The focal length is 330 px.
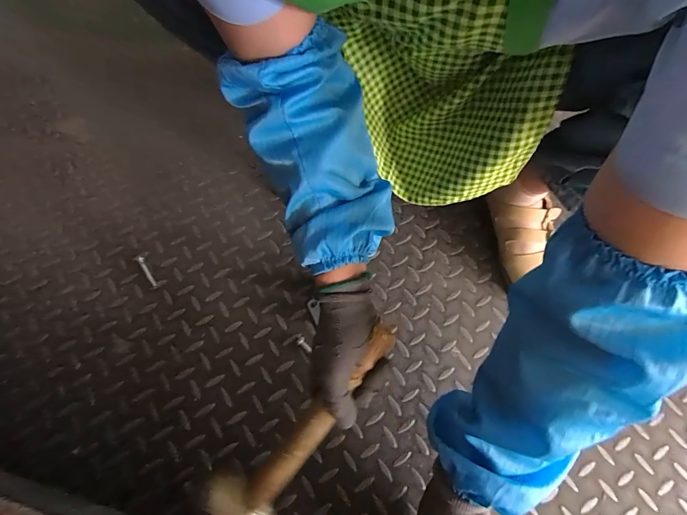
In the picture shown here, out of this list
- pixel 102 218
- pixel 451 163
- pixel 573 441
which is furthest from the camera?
pixel 102 218

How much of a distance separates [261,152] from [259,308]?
286 mm

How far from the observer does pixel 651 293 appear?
0.597 ft

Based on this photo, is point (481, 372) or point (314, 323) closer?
point (481, 372)

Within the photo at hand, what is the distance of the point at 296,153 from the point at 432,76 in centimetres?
20.8

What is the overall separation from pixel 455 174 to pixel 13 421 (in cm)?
68.5

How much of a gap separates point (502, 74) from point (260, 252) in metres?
0.409

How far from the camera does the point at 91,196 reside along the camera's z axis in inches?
24.01

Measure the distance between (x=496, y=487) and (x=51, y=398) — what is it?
580 millimetres

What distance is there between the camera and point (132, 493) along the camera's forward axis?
424 millimetres

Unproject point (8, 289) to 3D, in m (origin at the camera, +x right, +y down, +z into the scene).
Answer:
(-0.529, 0.051, 0.527)

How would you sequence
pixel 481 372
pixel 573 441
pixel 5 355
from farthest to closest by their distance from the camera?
pixel 5 355 > pixel 481 372 > pixel 573 441

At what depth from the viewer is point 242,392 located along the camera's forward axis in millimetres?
474

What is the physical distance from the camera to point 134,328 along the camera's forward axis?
20.02 inches

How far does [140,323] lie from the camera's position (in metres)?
0.512

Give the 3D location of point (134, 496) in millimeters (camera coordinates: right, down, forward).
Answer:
(-266, 304, 423)

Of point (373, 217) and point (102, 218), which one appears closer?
point (373, 217)

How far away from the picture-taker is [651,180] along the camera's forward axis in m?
0.159

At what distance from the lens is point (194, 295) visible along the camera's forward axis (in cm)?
52.8

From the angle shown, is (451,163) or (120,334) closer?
(451,163)

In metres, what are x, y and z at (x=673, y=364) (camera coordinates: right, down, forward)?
(0.182, 0.059, 0.184)

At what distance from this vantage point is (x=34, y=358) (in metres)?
0.487

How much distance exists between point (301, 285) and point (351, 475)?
0.884ft
